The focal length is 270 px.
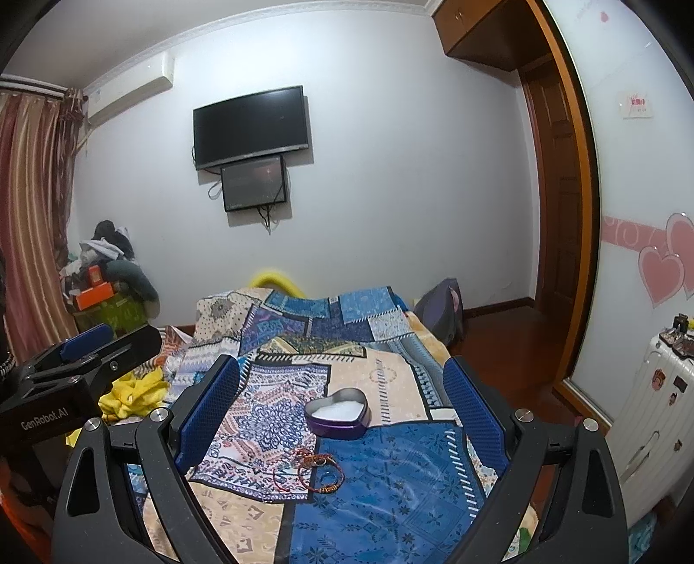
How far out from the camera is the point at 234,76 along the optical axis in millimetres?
1269

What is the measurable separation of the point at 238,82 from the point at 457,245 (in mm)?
1852

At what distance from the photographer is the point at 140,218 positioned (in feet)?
4.855

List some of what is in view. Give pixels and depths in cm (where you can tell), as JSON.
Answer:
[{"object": "TV", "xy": [252, 125], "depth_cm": 132.7}, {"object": "white suitcase", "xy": [650, 404]}]

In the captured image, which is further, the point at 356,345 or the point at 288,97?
the point at 288,97

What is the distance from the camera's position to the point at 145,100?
1.220 m

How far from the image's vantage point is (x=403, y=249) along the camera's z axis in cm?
167.4

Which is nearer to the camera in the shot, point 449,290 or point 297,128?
point 297,128

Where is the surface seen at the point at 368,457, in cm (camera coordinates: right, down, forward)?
(4.0, 22.0, 29.6)

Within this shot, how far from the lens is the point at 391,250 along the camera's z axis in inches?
65.76

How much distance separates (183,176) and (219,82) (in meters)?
0.701

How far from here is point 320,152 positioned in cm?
147.2

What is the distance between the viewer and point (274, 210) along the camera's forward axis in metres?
1.556

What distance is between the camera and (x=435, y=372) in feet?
1.617

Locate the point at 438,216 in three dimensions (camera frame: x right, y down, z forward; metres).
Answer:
(0.652, -0.464, 1.623)

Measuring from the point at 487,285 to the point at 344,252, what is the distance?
111.2cm

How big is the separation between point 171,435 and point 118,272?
1.871 m

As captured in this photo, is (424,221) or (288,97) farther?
(424,221)
